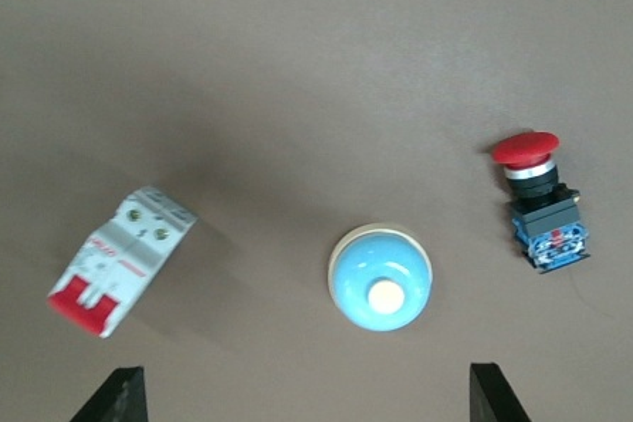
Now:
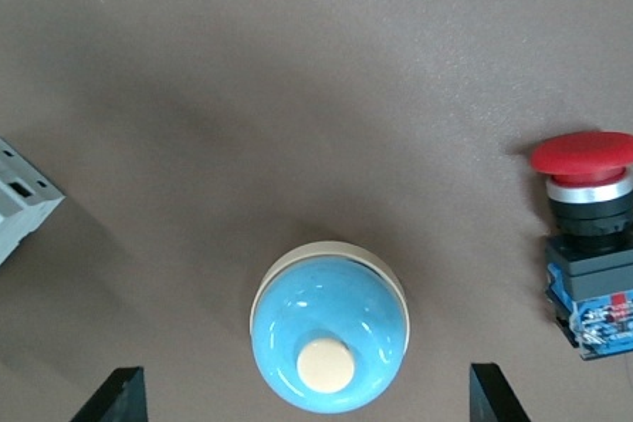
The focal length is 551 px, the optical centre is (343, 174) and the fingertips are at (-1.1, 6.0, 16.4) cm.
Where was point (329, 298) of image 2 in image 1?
[380, 257]
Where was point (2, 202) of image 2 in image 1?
[175, 224]
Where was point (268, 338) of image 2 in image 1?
[346, 289]
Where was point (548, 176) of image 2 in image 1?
[504, 165]
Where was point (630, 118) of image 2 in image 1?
[551, 121]
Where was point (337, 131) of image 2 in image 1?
[367, 153]
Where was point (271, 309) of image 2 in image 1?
[345, 270]
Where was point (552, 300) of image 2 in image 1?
[518, 242]
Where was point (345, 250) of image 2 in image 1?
[383, 227]
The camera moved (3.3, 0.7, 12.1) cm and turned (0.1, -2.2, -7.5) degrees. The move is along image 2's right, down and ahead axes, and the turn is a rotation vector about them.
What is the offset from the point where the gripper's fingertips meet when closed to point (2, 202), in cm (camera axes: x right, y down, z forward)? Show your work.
Same point in image 1: (175, 224)
Lens distortion: small
Corrected for the turn = (175, 224) rotated by (-0.1, 2.2, 7.5) degrees = (193, 204)
Disparity in x = 193 - 2 = 191 px
Pixels from centre = 193 - 343 = -150 px
Depth = (focal length * move right - pixels from centre * move ahead) / disparity = (551 * 3.3 - (-150) * 12.1) / 191 = (1818.3 - (-1815)) / 191 = 3633.3 / 191 = 19.0 cm
Right of the camera: about -11.9 cm
Down from the camera: about 1.0 cm
From the fingertips = (right, down, depth) - fingertips = (-11.9, 1.0, 19.0) - (-1.1, 6.0, 16.4) = (-10.8, -5.0, 2.6) cm
Would closing now pinch that exact spot? no
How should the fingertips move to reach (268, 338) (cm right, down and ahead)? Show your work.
Same point in image 1: (346, 289)
Lens distortion: small
Corrected for the turn = (346, 289) rotated by (-0.1, 2.2, 7.5) degrees = (352, 291)
Disparity in x = 352 - 268 = 84 px
Pixels from centre = 352 - 343 = 9 px
Depth = (focal length * move right - pixels from centre * move ahead) / disparity = (551 * 3.3 - 9 * 12.1) / 84 = (1818.3 - 108.9) / 84 = 1709.4 / 84 = 20.4 cm
Right of the camera = (x - centre x) * depth / focal length = (268 - 343) * 20.4 / 551 = -2.8 cm
Down from the camera = (y - centre y) * depth / focal length = (338 - 174) * 20.4 / 551 = 6.1 cm
From the fingertips = (right, down, depth) - fingertips = (-2.8, 6.1, 20.4) - (-1.1, 6.0, 16.4) = (-1.7, 0.1, 4.0) cm
Would closing now pinch that exact spot? no
